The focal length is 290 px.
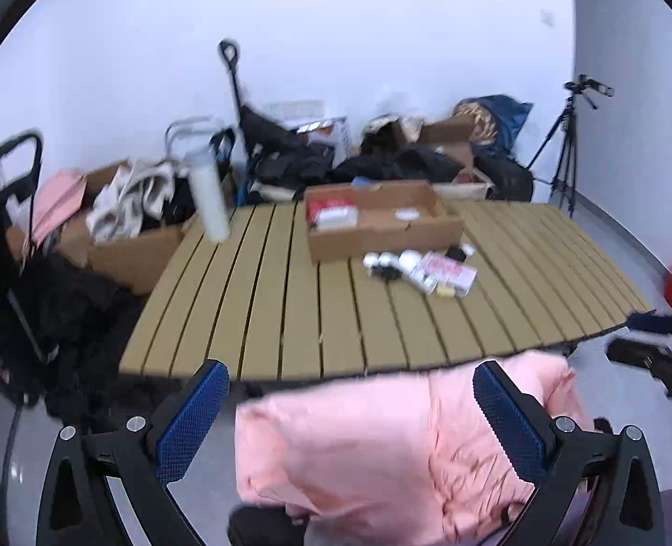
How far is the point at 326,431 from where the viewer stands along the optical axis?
276mm

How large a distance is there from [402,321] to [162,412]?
390mm

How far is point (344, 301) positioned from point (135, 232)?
0.69m

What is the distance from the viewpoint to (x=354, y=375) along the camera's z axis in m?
0.36

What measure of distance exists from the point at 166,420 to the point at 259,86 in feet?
4.07

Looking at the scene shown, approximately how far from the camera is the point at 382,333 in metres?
0.41

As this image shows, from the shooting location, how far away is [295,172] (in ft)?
2.76

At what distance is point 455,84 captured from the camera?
98.0cm

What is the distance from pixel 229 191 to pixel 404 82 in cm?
82.9

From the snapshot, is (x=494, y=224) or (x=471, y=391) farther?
(x=494, y=224)

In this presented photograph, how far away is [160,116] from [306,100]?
655mm

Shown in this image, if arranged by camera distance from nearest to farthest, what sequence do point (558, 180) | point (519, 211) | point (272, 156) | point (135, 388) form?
point (135, 388) → point (519, 211) → point (272, 156) → point (558, 180)

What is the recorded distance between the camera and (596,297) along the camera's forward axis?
428 mm

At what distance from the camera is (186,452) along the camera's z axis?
2.67 inches

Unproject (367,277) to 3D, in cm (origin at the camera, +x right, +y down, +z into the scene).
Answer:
(5.5, 0.7, 50.8)

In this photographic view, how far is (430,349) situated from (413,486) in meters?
0.20

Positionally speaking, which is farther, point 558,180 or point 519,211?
point 558,180

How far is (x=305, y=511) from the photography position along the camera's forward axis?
0.20m

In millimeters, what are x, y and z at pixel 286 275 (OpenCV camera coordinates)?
(-91, 4, 527)

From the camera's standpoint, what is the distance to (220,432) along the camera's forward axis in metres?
0.74

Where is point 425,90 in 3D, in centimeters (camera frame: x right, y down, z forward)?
(36.7, -77.5, 100.3)

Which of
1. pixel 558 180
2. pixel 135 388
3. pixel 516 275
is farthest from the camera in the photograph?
pixel 558 180

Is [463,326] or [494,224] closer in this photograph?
[463,326]
